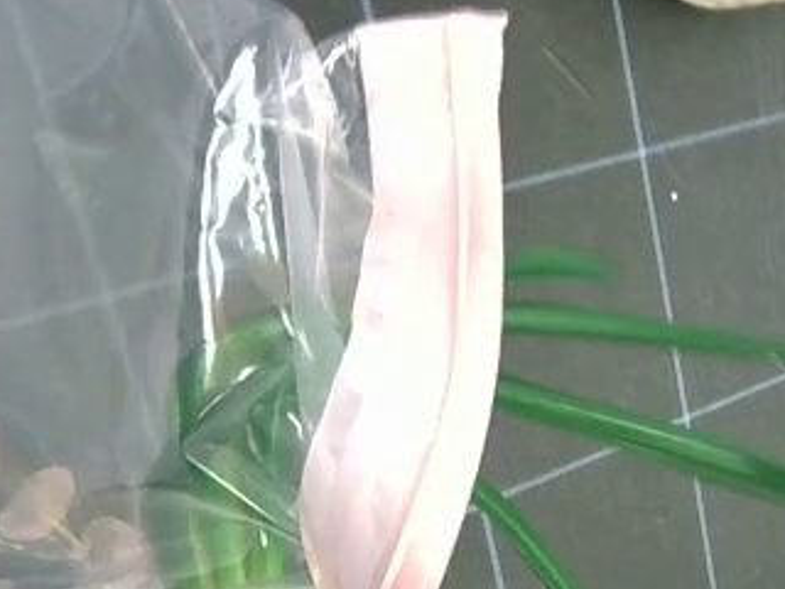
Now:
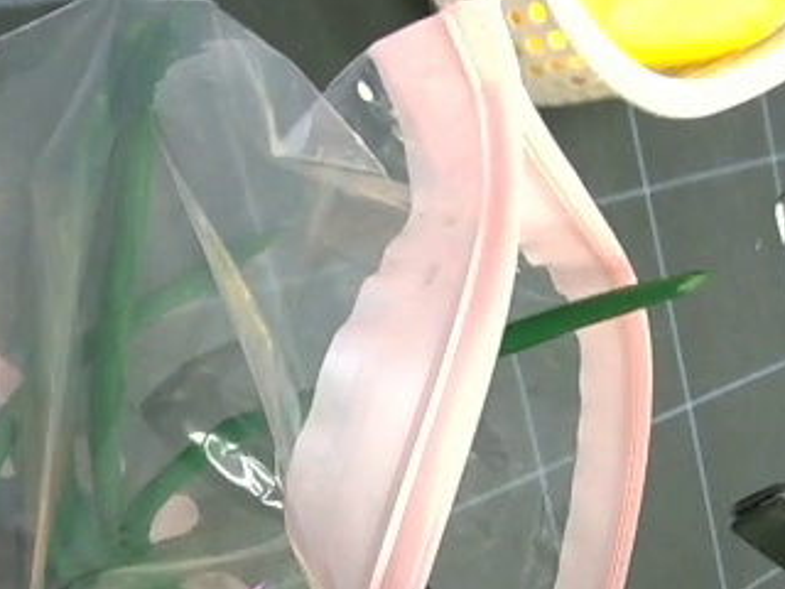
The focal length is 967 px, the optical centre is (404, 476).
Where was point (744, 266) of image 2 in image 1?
out of view
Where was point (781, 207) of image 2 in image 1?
out of view
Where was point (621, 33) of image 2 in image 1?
out of view
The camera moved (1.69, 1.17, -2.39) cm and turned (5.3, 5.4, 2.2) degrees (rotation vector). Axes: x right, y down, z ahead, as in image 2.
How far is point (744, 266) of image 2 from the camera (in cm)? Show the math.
Same point in image 1: out of view, so can't triangulate
Depth by eye ≈ 50.6 cm
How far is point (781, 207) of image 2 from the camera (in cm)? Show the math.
Same point in image 1: out of view, so can't triangulate
Depth by eye ≈ 52.3 cm
